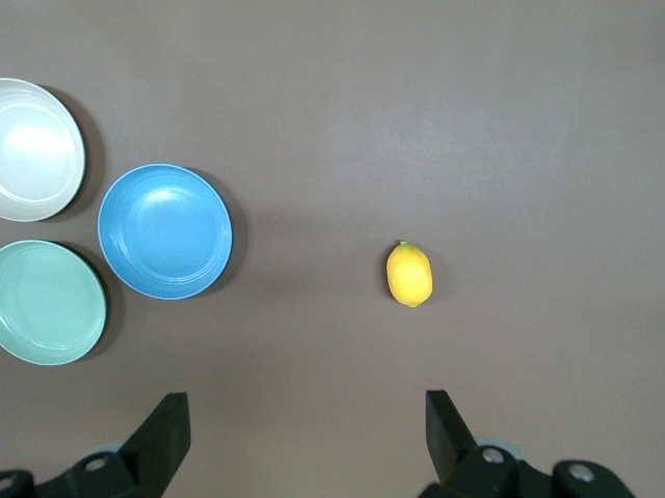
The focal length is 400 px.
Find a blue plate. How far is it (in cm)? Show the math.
Position in the image: (164, 232)
Edge pixels: (165, 164), (165, 299)
Apparent size = 299 - 164 = 135 px
Physical size ≈ 20.0 cm
Distance = focal length × physical size / apparent size = 400 × 20.0 / 135 = 59.3 cm
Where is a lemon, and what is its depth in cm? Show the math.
Position in the image: (407, 267)
Edge pixels: (402, 241), (415, 306)
Apparent size = √((415 - 402)² + (306 - 241)²) = 66 px
Physical size ≈ 9.3 cm
Distance = focal length × physical size / apparent size = 400 × 9.3 / 66 = 56.4 cm
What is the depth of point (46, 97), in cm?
57.2
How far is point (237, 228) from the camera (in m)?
0.60
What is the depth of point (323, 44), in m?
0.55
